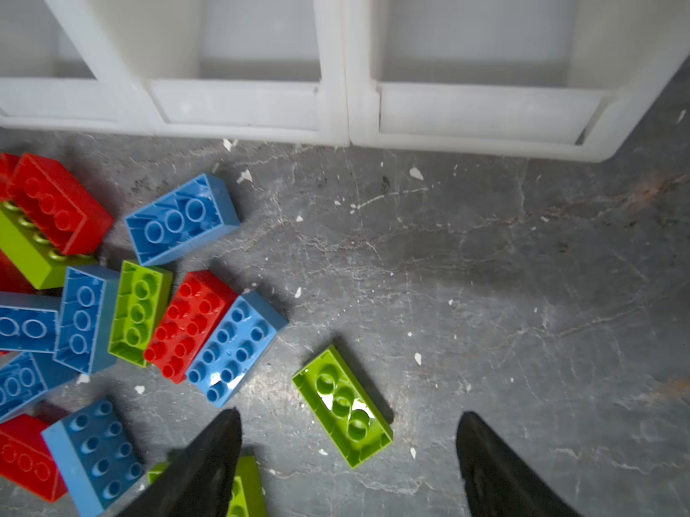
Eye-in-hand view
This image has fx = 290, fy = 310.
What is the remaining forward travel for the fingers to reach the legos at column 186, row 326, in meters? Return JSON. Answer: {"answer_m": 0.084}
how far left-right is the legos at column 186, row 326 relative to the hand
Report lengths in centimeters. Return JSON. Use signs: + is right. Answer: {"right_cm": -10.0}
